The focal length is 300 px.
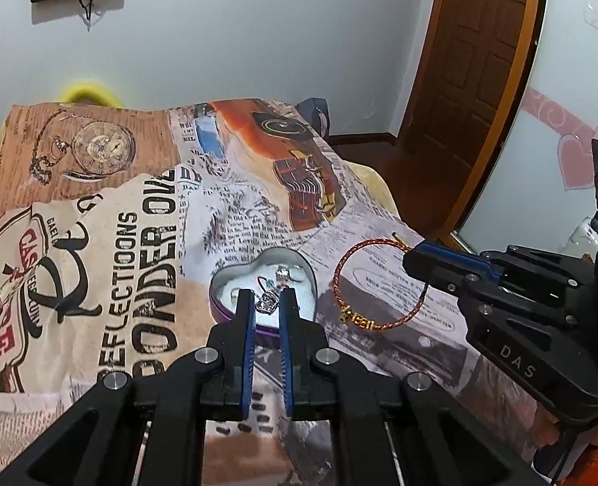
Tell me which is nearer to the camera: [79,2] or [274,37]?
[79,2]

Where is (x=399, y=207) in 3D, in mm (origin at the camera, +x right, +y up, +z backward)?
(562, 187, -1581)

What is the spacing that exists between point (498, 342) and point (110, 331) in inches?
10.46

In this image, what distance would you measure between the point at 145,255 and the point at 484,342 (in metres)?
0.298

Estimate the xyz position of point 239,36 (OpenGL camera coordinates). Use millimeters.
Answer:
(-259, 964, -1131)

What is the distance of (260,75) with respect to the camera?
1.337m

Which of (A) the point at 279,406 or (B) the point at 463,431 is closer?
(B) the point at 463,431

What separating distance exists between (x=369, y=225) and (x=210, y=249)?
21.5cm

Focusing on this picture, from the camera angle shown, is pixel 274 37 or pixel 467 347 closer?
pixel 467 347

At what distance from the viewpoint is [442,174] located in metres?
1.860

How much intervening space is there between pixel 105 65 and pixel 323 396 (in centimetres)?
139.2

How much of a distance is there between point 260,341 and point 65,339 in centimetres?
17.1

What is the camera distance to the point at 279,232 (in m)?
0.374

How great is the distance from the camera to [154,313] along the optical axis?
22.9 cm

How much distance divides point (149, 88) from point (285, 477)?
1419 mm

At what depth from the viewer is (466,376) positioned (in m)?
0.235

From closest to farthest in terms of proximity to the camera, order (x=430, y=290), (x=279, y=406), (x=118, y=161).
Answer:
1. (x=279, y=406)
2. (x=430, y=290)
3. (x=118, y=161)

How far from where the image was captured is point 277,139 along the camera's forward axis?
24.94 inches

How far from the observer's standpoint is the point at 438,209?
1.660 metres

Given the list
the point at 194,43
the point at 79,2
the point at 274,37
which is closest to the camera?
the point at 79,2

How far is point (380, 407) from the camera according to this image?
2.60 inches

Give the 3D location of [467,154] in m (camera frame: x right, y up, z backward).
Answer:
(1.105, 0.546, -1.643)

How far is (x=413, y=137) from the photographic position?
1993 mm
